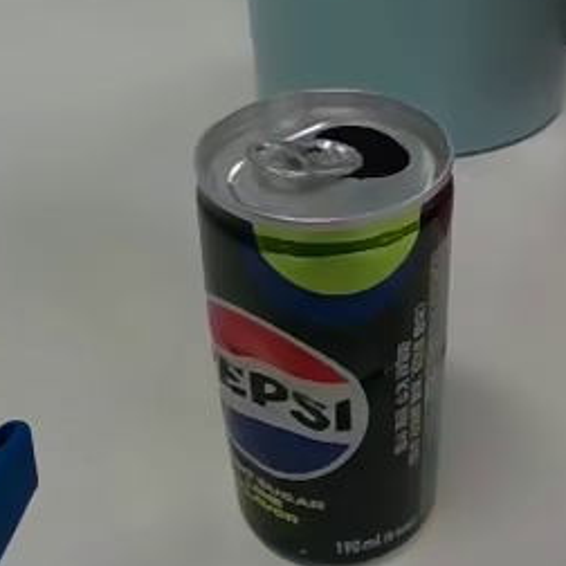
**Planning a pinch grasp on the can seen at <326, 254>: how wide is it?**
roughly 5 cm

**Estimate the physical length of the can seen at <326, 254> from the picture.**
roughly 11 cm

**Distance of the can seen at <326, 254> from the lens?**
roughly 16 cm

